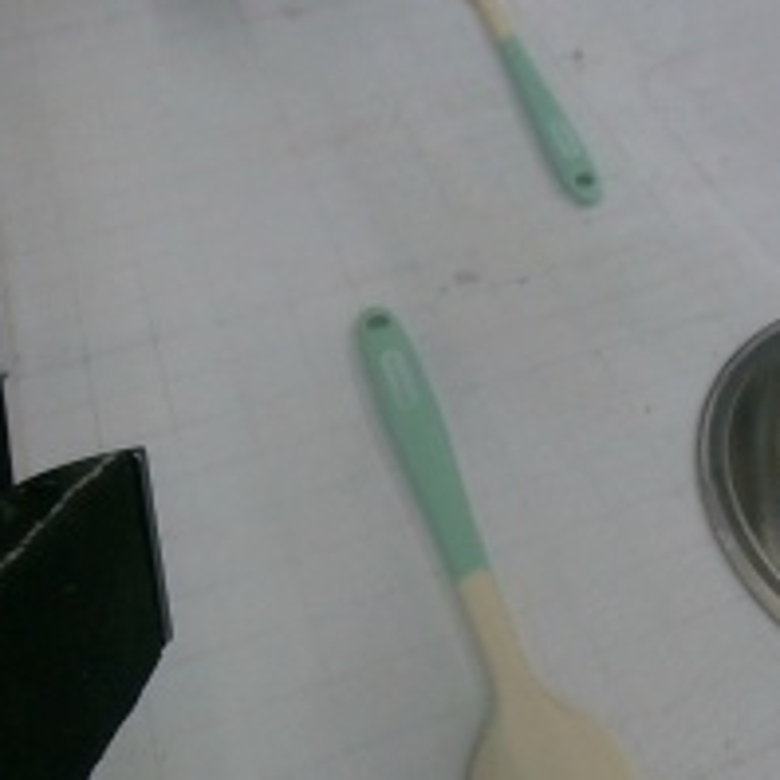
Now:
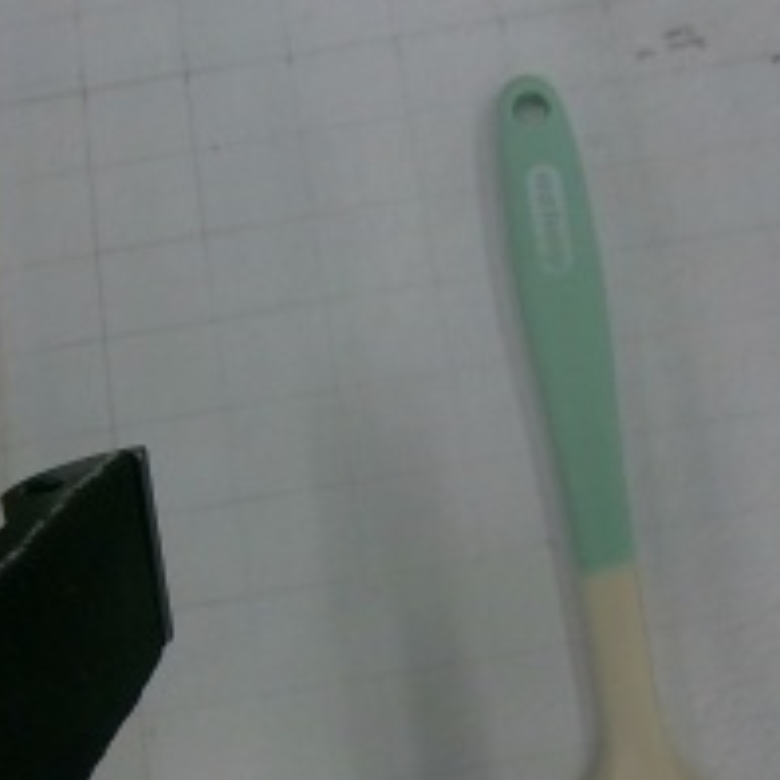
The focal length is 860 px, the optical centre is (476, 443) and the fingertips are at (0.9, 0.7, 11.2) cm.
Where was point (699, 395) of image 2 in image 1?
[514, 467]
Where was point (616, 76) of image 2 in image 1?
[428, 303]
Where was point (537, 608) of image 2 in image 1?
[431, 613]
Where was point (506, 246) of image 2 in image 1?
[374, 401]
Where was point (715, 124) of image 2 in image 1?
[493, 319]
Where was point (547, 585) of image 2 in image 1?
[436, 599]
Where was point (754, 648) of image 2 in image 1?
[582, 612]
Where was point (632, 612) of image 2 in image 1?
[495, 602]
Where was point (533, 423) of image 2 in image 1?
[409, 500]
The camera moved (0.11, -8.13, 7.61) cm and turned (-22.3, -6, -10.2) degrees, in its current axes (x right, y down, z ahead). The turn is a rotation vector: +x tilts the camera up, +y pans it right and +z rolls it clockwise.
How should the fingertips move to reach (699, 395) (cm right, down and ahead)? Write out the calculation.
Same point in image 1: (514, 467)
Lens distortion: small
Corrected for the turn = (514, 467) rotated by (22.3, 6, 10.2) degrees = (638, 134)
Shift in y = 134 - 395 = -261 px
Pixels from centre = 134 - 443 = -309 px
Depth = (focal length · move down - pixels from centre · move ahead) / shift = (860 · (-8.13) - (-309) · 7.61) / (-261) = (-6991.8 - (-2351.49)) / (-261) = -4640.31 / (-261) = 17.8 cm
Right of the camera = (x - centre x) · depth / focal length = (699 - 476) · 17.8 / 860 = 4.6 cm
Down from the camera = (y - centre y) · depth / focal length = (395 - 443) · 17.8 / 860 = -1.0 cm
Offset = (right, down, depth) - fingertips = (4.6, -1.0, 17.8) - (0.9, 0.7, 11.2) = (3.7, -1.7, 6.6) cm
If I closed now, would that point be between the fingertips? no
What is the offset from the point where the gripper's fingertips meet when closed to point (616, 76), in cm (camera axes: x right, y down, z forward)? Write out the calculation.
Same point in image 1: (428, 303)
Lens distortion: small
Corrected for the turn = (428, 303) rotated by (22.3, 6, 10.2) degrees = (581, -83)
Shift in y = -83 - 76 = -159 px
Pixels from centre = -83 - 443 = -526 px
Depth = (focal length · move down - pixels from centre · move ahead) / shift = (860 · (-8.13) - (-526) · 7.61) / (-159) = (-6991.8 - (-4002.86)) / (-159) = -2988.94 / (-159) = 18.8 cm
Right of the camera = (x - centre x) · depth / focal length = (616 - 476) · 18.8 / 860 = 3.1 cm
Down from the camera = (y - centre y) · depth / focal length = (76 - 443) · 18.8 / 860 = -8.0 cm
Offset = (right, down, depth) - fingertips = (3.1, -8.0, 18.8) - (0.9, 0.7, 11.2) = (2.2, -8.7, 7.6) cm
If I closed now, would that point be between the fingertips? no
